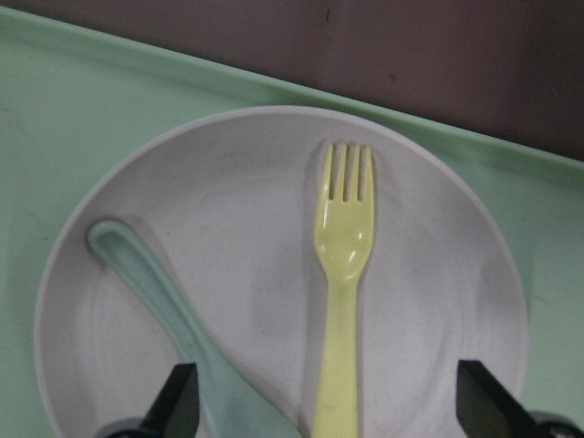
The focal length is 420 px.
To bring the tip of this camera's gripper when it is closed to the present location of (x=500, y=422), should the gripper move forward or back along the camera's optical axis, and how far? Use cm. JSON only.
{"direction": "back", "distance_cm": 4.5}

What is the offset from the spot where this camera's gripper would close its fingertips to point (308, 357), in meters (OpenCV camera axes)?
(-0.006, 0.006, 0.036)

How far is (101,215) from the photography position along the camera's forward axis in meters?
0.17

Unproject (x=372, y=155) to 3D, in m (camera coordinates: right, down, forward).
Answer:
(0.031, -0.025, 0.174)

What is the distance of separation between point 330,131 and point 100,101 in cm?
10.1

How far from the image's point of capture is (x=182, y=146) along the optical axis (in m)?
0.16

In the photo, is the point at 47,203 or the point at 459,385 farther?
the point at 47,203

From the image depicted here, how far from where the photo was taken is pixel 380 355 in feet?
0.64

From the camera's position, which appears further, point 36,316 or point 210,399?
point 210,399

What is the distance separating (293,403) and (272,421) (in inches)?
0.48

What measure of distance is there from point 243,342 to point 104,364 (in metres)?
0.06

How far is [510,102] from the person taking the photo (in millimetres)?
185

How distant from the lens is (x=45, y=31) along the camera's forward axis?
0.576ft

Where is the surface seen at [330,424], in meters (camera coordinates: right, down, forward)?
(0.015, 0.094, 0.190)

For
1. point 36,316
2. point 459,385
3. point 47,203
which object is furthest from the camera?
point 47,203

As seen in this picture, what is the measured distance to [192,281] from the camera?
7.48 inches

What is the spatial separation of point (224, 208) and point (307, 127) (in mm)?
52

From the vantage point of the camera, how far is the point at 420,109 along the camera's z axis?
0.18 metres

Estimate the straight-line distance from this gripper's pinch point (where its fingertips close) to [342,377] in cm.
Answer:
3.2

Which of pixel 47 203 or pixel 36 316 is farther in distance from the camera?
pixel 47 203

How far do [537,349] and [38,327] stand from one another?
0.724 feet

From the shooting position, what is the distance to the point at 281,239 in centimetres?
18.8

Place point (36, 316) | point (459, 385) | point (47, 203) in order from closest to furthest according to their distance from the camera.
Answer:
point (459, 385), point (36, 316), point (47, 203)

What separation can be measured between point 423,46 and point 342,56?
0.116ft

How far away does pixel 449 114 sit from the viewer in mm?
186

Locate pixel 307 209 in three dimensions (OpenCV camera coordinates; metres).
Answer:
(0.004, -0.003, 0.186)

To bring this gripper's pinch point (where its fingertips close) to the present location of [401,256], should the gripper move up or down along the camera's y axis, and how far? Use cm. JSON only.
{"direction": "up", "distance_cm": 4.2}
